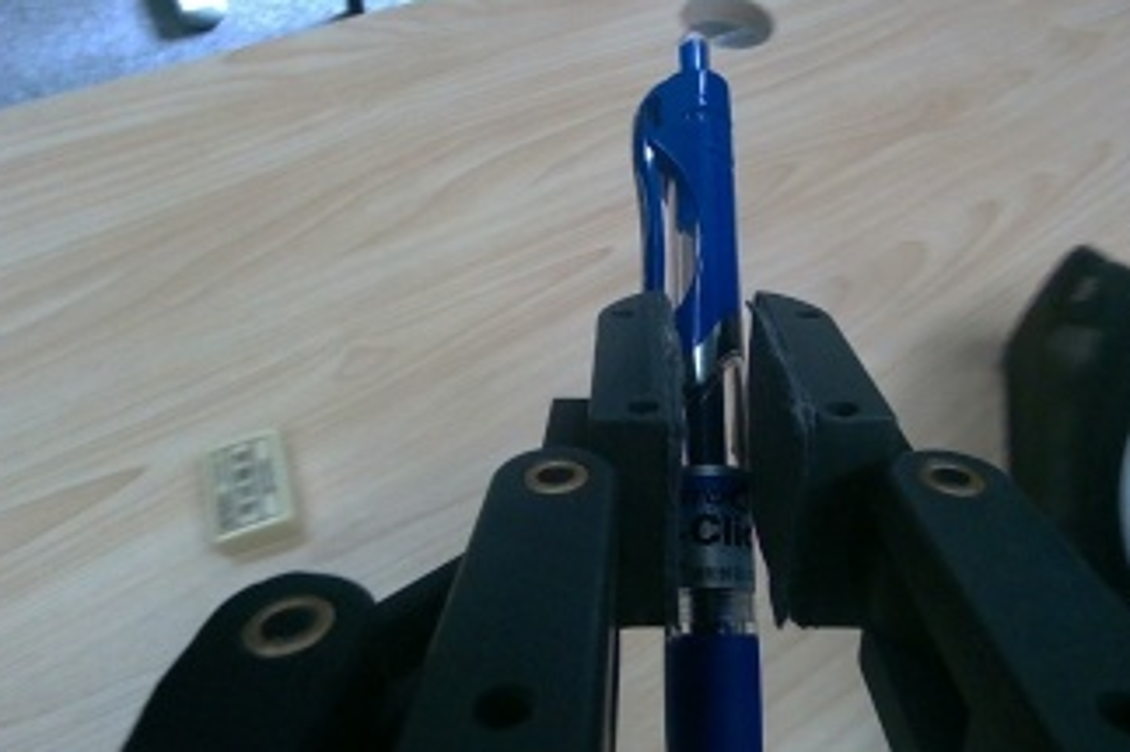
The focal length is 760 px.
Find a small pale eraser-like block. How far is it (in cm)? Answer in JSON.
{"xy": [250, 487], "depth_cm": 22.3}
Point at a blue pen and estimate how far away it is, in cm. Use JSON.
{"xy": [690, 232], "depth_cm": 12.3}
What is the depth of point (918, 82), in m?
0.39
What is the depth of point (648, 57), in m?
0.38
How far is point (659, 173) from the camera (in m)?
0.13
